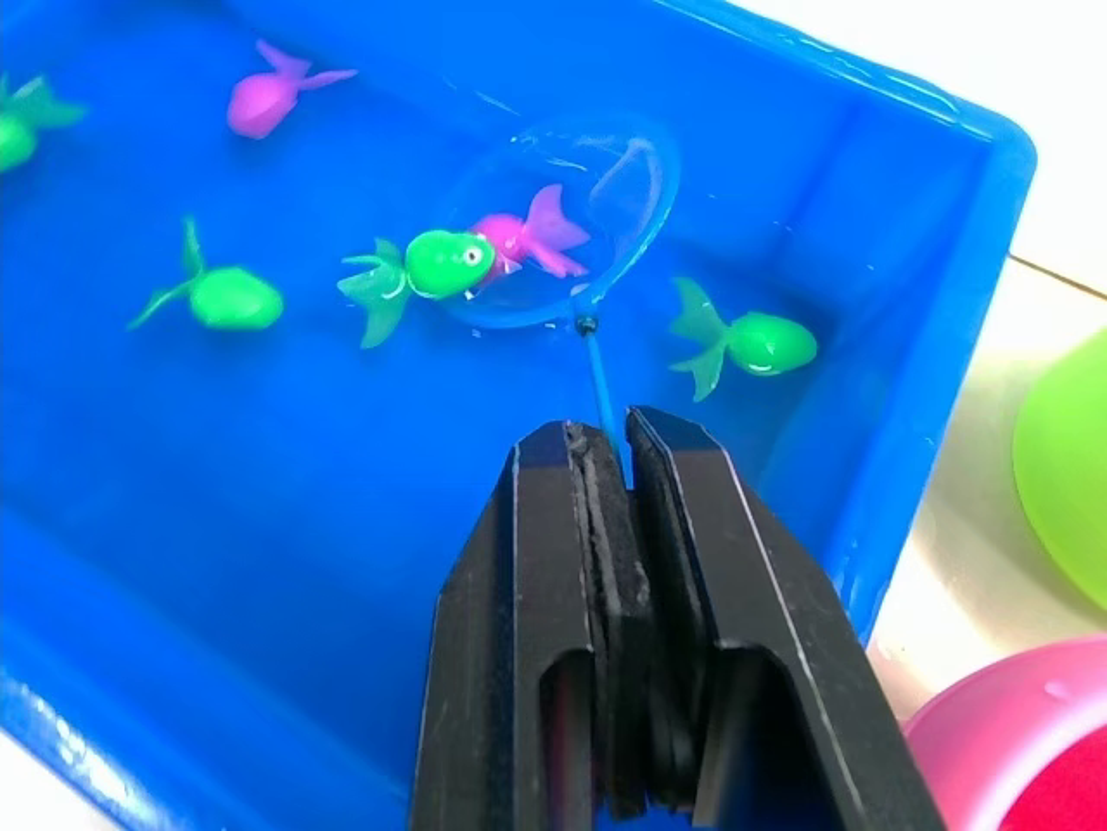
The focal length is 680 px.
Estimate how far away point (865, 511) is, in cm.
11.3
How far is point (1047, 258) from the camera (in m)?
0.247
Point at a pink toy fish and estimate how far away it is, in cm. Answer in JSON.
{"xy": [540, 238], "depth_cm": 19.8}
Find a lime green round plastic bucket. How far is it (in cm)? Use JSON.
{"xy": [1062, 419], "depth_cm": 18.3}
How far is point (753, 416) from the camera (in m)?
0.189
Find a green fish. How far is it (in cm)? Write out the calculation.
Location: (443, 264)
Edges: (358, 303), (473, 233)
Span in the image = sqrt((473 - 358)**2 + (303 - 233)**2) = 135 px
Actual span ~ 3.9 cm
Depth = focal length * actual span / span in the image = 680 * 3.9 / 135 = 19.6 cm
